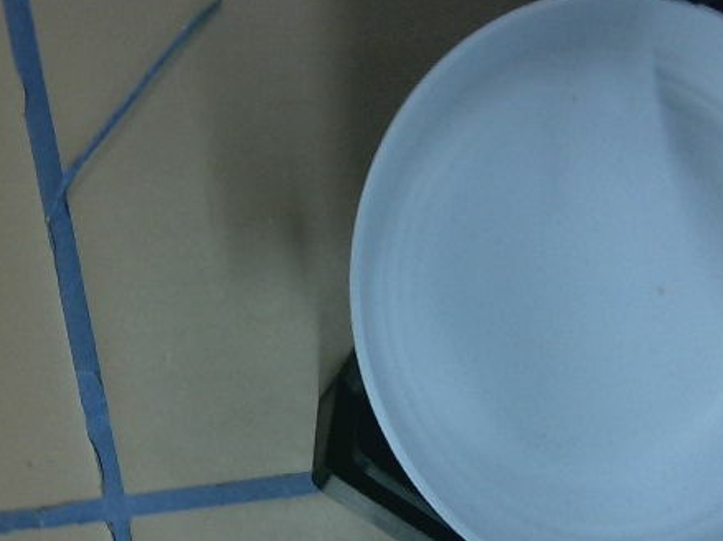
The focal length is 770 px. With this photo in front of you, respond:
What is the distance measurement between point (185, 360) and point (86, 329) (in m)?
0.036

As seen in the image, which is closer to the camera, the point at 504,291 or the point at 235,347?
the point at 504,291

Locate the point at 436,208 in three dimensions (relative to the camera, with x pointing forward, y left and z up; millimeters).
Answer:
(239, -23, 19)

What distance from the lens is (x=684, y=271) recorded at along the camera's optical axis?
254mm

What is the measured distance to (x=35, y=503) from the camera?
0.929 ft

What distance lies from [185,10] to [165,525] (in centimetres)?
18.5

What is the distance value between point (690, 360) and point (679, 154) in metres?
0.069

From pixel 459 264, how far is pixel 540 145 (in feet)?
0.149

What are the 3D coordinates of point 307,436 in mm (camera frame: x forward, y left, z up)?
(283, 20, -62)

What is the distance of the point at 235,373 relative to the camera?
0.278m

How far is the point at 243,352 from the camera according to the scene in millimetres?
278

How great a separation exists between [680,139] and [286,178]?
13.2cm

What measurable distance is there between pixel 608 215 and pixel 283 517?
0.161 meters

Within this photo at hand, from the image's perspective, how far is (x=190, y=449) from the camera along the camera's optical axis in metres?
0.282

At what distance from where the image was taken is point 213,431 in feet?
0.922

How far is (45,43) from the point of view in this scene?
263 millimetres

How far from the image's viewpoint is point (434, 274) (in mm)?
241

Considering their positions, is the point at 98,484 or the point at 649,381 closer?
the point at 649,381

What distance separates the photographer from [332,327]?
278 mm

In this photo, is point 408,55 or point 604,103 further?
point 408,55

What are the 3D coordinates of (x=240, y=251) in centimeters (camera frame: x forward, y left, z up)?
(27.3, 4.3, 0.7)
